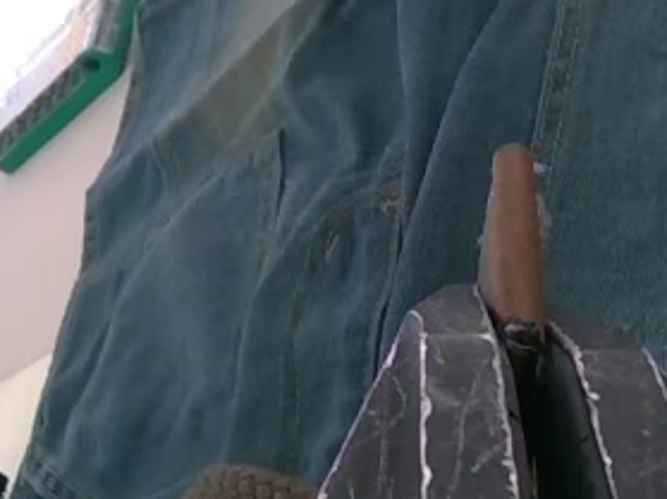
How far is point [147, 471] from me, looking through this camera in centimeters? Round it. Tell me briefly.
The camera is 35 centimeters from point [147, 471].
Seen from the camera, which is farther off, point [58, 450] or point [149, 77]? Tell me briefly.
It's point [149, 77].
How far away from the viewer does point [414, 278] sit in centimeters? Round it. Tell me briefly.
Roughly 28 centimeters.
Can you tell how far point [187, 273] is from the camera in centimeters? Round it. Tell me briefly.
Approximately 39 centimeters.
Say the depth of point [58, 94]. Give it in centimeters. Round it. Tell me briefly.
It's roughly 65 centimeters from the lens.
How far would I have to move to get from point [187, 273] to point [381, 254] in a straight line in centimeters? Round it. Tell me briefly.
approx 12 centimeters
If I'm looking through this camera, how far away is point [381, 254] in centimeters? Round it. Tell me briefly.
Estimated at 30 centimeters.
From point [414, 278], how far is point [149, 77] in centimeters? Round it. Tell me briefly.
34 centimeters
